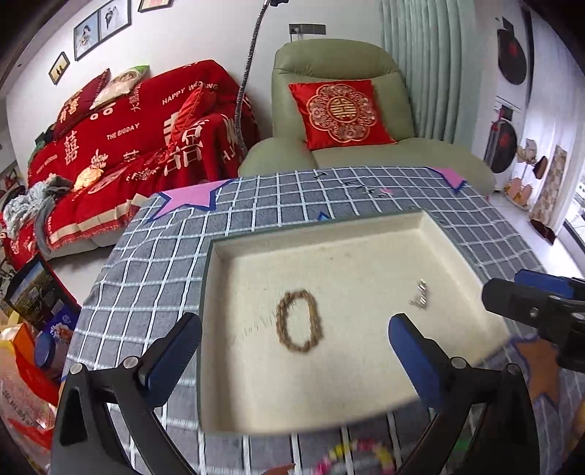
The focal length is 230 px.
- Nearer to camera: the spot at 278,438, or the spot at 361,170?
- The spot at 278,438
- Nearer to camera: the spot at 385,264, or the spot at 199,415?
- The spot at 199,415
- Nearer to camera: the spot at 282,308, or the spot at 274,187?
- The spot at 282,308
